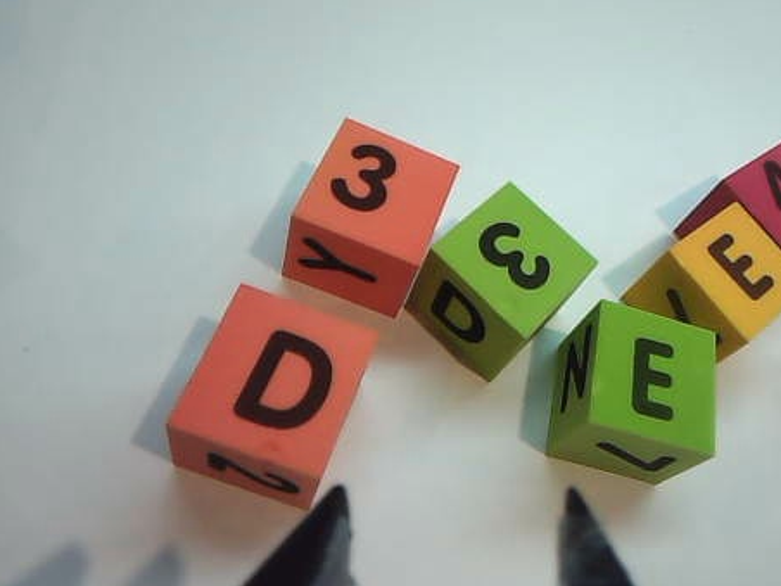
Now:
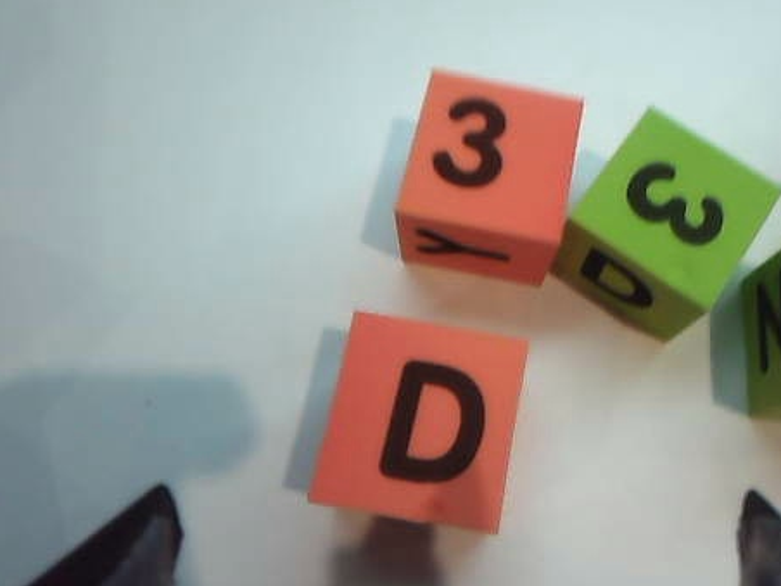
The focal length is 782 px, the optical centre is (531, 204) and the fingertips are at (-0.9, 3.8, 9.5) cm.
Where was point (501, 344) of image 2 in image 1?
[356, 333]
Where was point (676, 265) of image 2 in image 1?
[508, 300]
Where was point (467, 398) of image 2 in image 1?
[319, 368]
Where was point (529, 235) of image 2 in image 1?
[397, 255]
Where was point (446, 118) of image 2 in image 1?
[349, 155]
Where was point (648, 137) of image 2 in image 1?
[504, 202]
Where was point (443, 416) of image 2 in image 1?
[296, 378]
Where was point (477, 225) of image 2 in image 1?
[357, 238]
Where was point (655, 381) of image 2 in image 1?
[474, 410]
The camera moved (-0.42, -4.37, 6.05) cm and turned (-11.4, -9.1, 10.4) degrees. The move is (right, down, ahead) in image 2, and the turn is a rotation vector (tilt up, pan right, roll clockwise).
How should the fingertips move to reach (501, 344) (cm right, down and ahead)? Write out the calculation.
In image 1: (356, 333)
Lens distortion: small
Without the rotation = (356, 333) rotated by (11.4, 9.1, -10.4) degrees = (496, 193)
Parallax in y = 193 - 344 = -151 px
Pixels from centre = 193 - 204 = -11 px
Depth = (focal length · move down - pixels from centre · move ahead) / parallax = (782 · (-4.37) - (-11) · 6.05) / (-151) = (-3417.34 - (-66.55)) / (-151) = -3350.79 / (-151) = 22.2 cm
Right of the camera = (x - centre x) · depth / focal length = (501 - 531) · 22.2 / 782 = -0.9 cm
Down from the camera = (y - centre y) · depth / focal length = (344 - 204) · 22.2 / 782 = 4.0 cm
Offset = (right, down, depth) - fingertips = (-0.9, 4.0, 22.2) - (-0.9, 3.8, 9.5) = (0.0, 0.2, 12.7) cm
Is that point where the fingertips would close? no
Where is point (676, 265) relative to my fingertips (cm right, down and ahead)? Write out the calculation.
In image 1: (508, 300)
Lens distortion: small
Without the rotation = (508, 300) rotated by (11.4, 9.1, -10.4) degrees = (636, 136)
Parallax in y = 136 - 265 = -129 px
Pixels from centre = 136 - 204 = -68 px
Depth = (focal length · move down - pixels from centre · move ahead) / parallax = (782 · (-4.37) - (-68) · 6.05) / (-129) = (-3417.34 - (-411.4)) / (-129) = -3005.94 / (-129) = 23.3 cm
Right of the camera = (x - centre x) · depth / focal length = (676 - 531) · 23.3 / 782 = 4.3 cm
Down from the camera = (y - centre y) · depth / focal length = (265 - 204) · 23.3 / 782 = 1.8 cm
Offset = (right, down, depth) - fingertips = (4.3, 1.8, 23.3) - (-0.9, 3.8, 9.5) = (5.2, -2.0, 13.8) cm
Is that point where the fingertips would close? no
